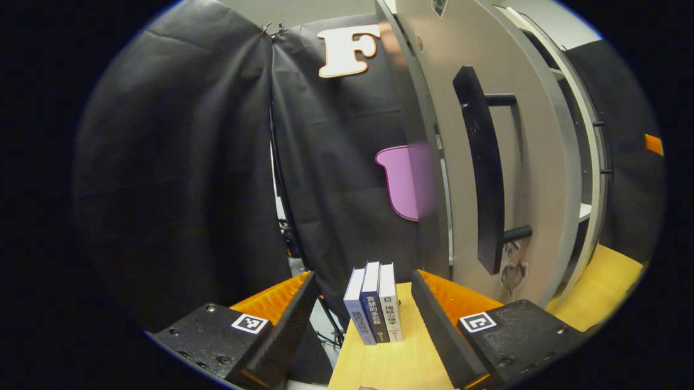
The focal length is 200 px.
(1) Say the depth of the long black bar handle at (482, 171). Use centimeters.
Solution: 9.6 cm
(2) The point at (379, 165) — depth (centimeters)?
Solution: 64.6 cm
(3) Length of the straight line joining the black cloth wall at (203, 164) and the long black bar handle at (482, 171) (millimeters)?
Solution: 545 mm
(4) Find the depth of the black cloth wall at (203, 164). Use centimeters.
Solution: 40.7 cm
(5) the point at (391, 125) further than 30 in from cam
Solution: no
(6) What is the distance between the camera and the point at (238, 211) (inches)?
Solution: 20.3 in
